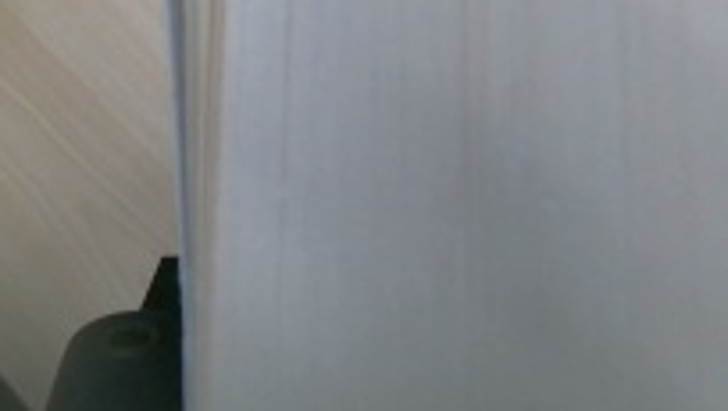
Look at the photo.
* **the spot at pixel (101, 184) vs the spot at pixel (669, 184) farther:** The spot at pixel (101, 184).
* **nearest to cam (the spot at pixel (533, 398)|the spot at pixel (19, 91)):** The spot at pixel (533, 398).
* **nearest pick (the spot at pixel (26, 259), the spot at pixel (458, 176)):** The spot at pixel (458, 176).
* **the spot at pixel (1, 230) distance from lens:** 33.5cm.
